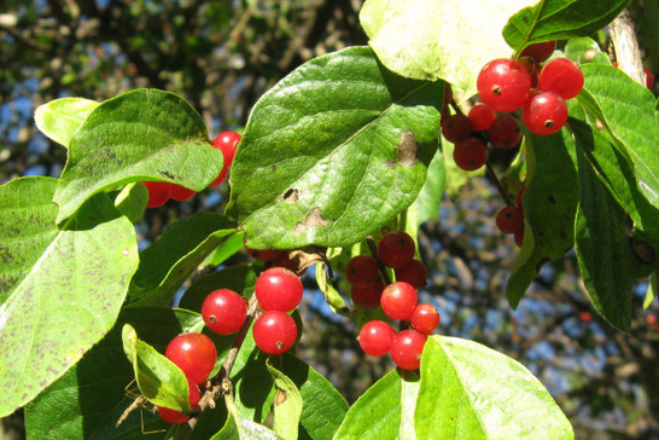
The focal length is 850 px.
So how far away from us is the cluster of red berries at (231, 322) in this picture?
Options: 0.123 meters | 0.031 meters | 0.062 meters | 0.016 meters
0.123 meters
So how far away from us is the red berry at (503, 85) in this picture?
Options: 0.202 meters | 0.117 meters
0.117 meters
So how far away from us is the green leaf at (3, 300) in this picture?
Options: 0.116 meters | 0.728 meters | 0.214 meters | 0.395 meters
0.116 meters
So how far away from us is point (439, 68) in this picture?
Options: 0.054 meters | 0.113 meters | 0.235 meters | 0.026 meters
0.113 meters
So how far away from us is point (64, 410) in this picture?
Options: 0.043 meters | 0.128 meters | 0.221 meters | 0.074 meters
0.128 meters
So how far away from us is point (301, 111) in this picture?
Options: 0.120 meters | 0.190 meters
0.120 meters
